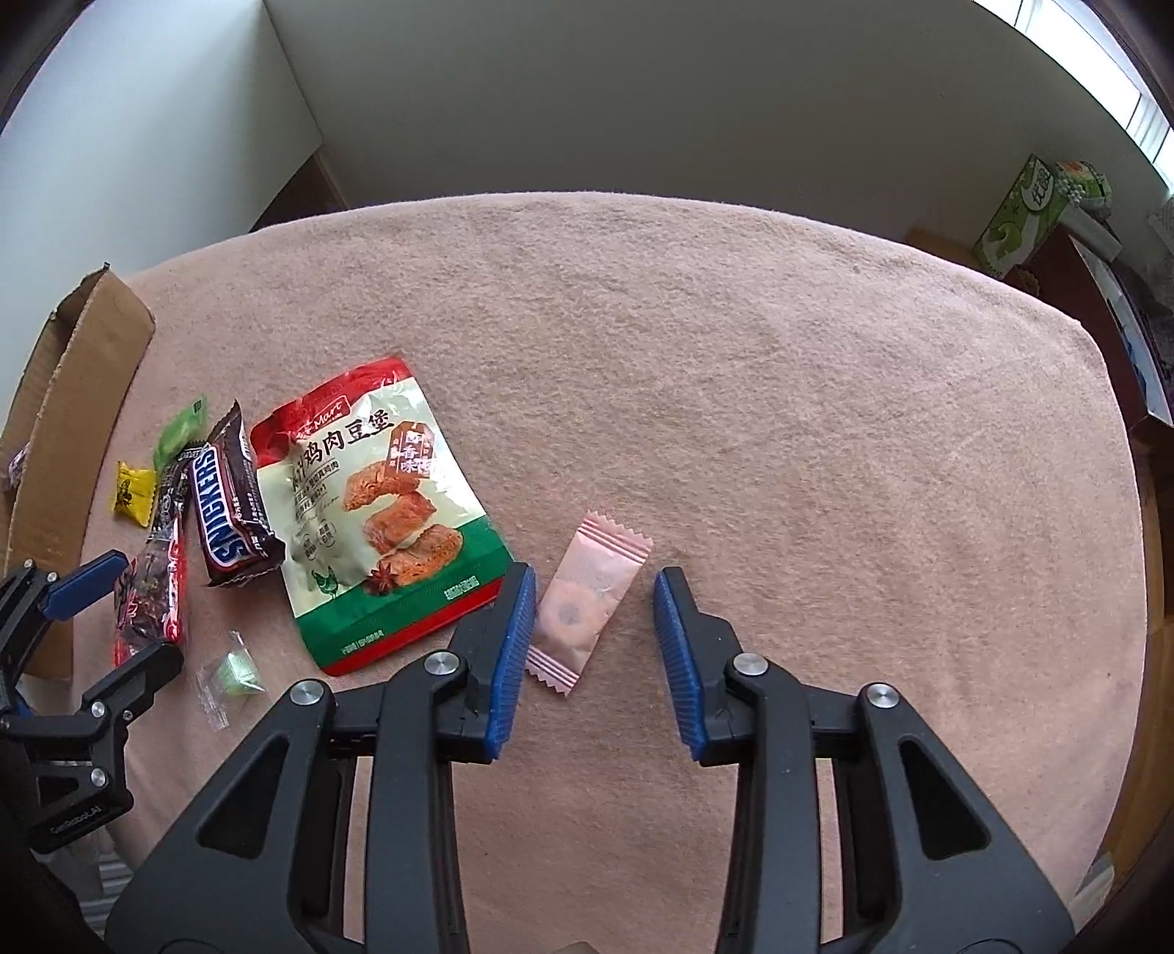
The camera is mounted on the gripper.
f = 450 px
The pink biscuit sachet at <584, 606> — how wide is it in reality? About 2.0 cm.
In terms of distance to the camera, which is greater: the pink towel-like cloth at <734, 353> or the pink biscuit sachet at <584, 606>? The pink towel-like cloth.
